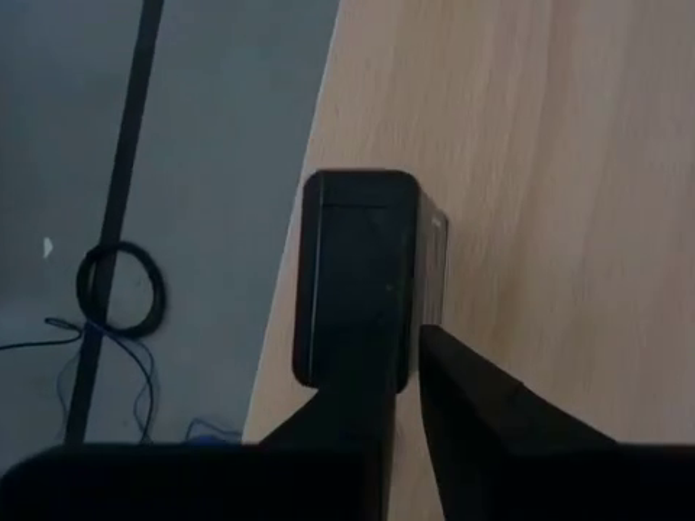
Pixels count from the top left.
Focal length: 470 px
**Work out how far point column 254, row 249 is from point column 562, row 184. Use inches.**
43.7 in.

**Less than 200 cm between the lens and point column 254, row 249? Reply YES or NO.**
YES.

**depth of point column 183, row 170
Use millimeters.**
1305 mm.

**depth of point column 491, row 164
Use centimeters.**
18.1 cm.

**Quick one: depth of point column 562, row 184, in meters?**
0.173 m.

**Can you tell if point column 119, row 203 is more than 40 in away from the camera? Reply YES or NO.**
YES.

